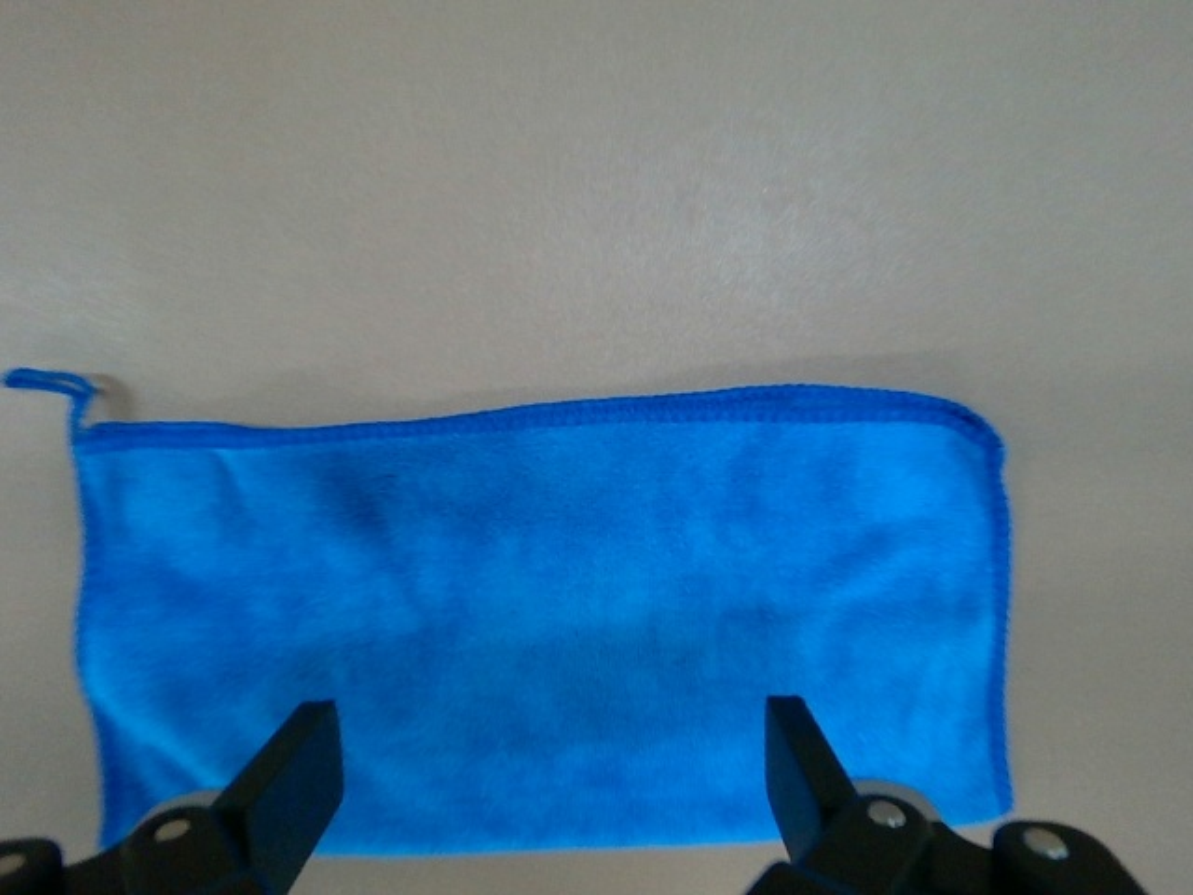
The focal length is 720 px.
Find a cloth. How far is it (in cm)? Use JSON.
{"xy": [548, 605], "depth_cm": 23.0}
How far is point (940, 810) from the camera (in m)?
0.233
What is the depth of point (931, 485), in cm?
22.2
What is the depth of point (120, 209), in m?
0.218
